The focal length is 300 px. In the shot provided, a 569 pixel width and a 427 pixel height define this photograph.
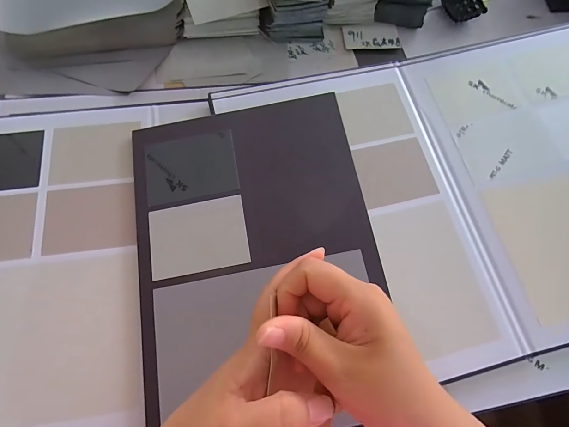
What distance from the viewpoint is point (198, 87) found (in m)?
0.436

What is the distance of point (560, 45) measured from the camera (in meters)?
0.437

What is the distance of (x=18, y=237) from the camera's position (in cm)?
39.4

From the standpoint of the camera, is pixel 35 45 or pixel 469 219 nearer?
pixel 469 219

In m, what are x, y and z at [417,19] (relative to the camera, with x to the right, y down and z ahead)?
(0.215, -0.313, 0.483)

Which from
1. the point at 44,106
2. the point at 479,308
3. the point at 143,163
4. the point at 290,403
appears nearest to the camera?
the point at 290,403

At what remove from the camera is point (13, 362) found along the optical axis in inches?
12.31

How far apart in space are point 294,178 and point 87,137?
0.276 metres

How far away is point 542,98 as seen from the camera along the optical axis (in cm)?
40.8

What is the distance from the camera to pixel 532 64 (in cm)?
42.5

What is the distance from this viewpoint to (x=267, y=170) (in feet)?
1.181

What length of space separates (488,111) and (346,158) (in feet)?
0.723

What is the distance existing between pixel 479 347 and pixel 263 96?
0.384 metres

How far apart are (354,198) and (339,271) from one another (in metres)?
0.173

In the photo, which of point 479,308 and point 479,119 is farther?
point 479,119

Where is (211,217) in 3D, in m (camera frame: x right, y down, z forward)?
(-0.084, 0.005, 0.344)

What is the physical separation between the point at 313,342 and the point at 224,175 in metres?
0.239

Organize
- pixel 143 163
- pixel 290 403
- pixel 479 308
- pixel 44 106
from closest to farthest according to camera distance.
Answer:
1. pixel 290 403
2. pixel 479 308
3. pixel 143 163
4. pixel 44 106

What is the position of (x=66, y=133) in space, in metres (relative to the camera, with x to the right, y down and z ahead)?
(-0.284, -0.104, 0.390)

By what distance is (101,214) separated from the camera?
0.359m

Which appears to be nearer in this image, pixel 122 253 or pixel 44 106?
pixel 122 253

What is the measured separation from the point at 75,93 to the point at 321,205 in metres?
0.382

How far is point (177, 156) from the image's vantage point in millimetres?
368
